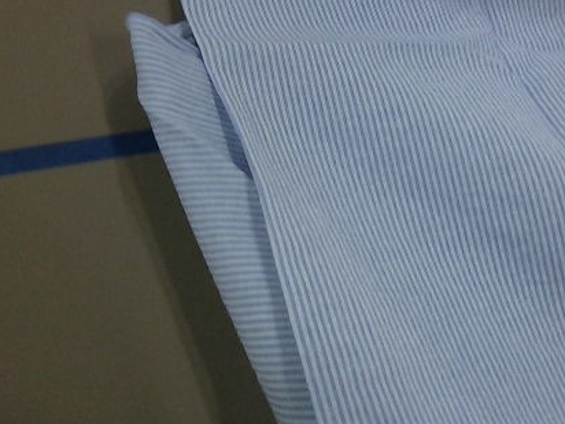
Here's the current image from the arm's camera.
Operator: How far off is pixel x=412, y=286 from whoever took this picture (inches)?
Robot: The camera is 8.6in from pixel x=412, y=286.
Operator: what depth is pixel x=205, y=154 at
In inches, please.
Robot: Estimated at 8.7in.
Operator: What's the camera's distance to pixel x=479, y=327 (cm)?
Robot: Roughly 21.8cm from the viewpoint.
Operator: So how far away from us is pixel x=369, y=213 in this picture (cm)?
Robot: It's 22.8cm away.
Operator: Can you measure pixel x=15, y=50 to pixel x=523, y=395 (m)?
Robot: About 0.227m.
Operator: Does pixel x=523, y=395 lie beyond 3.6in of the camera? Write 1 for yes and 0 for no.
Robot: 1
